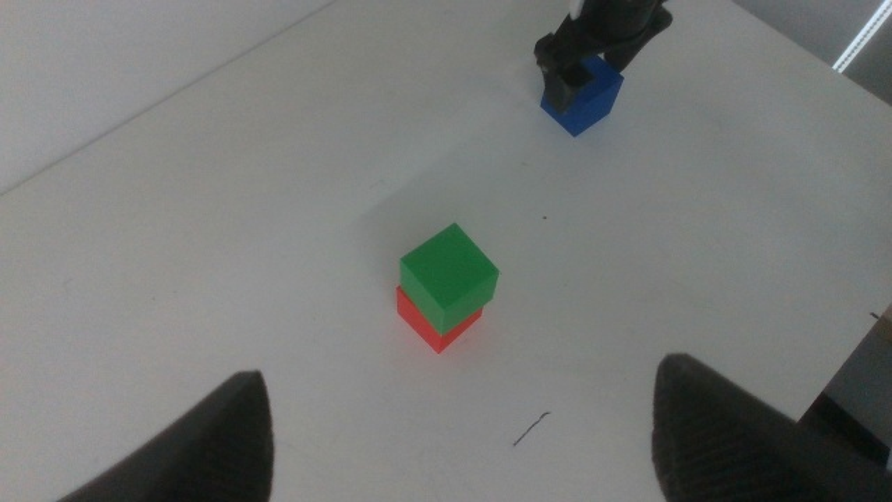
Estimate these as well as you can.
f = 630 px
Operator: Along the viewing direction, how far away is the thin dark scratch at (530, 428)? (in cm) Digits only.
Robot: 49.0
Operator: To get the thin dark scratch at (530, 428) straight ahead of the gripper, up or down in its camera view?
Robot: down
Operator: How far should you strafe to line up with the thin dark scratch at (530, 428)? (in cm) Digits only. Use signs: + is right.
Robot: +6.1
